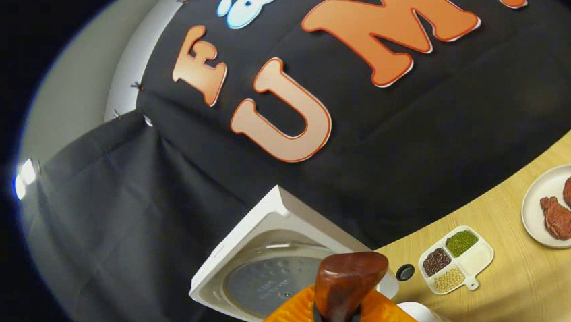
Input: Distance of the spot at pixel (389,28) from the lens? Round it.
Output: Looks like 0.37 meters.
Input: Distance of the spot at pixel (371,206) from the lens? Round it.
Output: Looks like 0.68 meters.
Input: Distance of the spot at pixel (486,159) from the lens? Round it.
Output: Looks like 0.40 meters.
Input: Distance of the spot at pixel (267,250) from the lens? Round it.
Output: Looks like 0.20 meters.
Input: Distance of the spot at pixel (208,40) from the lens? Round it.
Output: Looks like 0.62 meters.
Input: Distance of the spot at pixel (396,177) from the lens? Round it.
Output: Looks like 0.59 meters.
